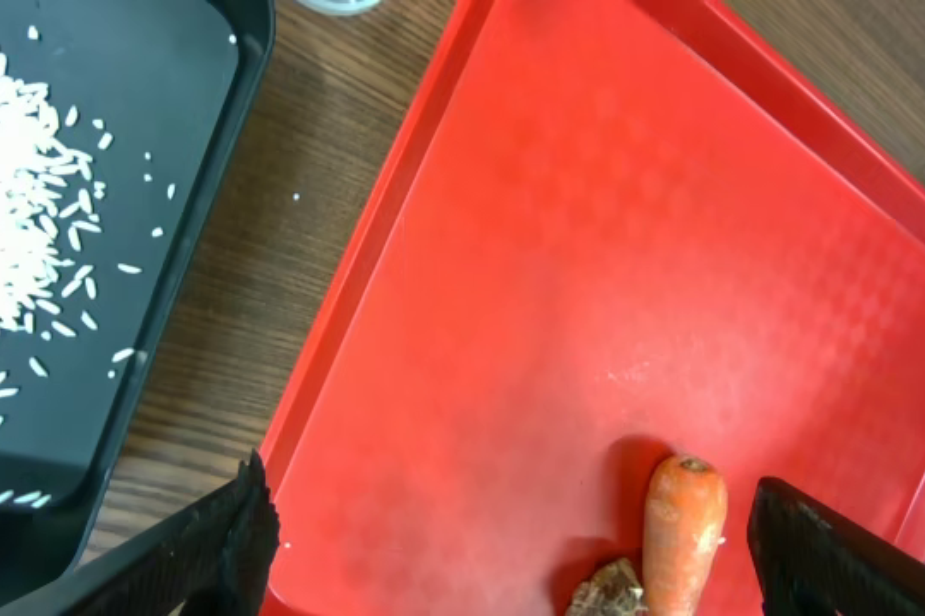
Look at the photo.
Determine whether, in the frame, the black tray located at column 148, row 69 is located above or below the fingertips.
above
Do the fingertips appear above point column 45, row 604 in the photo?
yes
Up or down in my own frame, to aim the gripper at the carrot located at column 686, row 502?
down
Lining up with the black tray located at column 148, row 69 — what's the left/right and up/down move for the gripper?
left: 10.7 cm, then up: 6.5 cm
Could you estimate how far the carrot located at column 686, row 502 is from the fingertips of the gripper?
around 17.1 cm
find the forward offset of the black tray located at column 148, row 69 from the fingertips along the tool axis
around 10.5 cm
